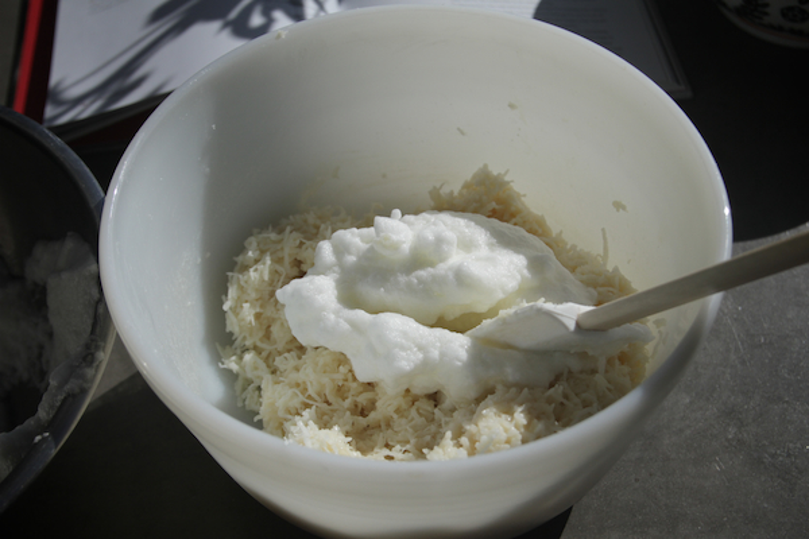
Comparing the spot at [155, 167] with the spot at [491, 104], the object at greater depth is the spot at [491, 104].
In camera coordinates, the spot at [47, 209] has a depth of 362 mm.
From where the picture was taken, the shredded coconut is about 329 mm away.
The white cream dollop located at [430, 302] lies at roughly 326 mm from the camera.
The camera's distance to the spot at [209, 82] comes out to 334 mm.
